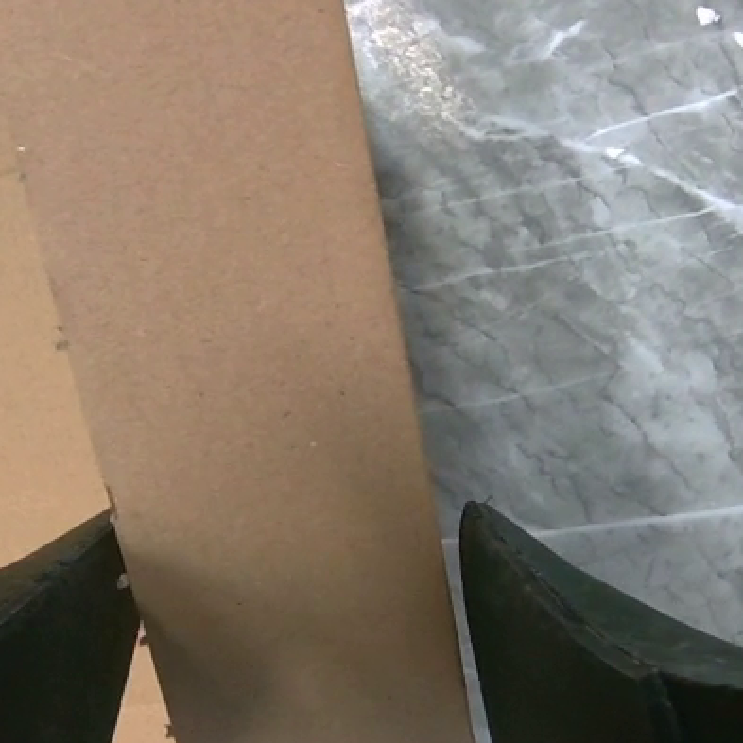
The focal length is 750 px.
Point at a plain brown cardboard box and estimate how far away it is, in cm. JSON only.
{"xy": [186, 110], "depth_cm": 10.3}
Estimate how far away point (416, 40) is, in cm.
18.7
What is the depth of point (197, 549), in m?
0.12
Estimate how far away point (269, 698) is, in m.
0.12
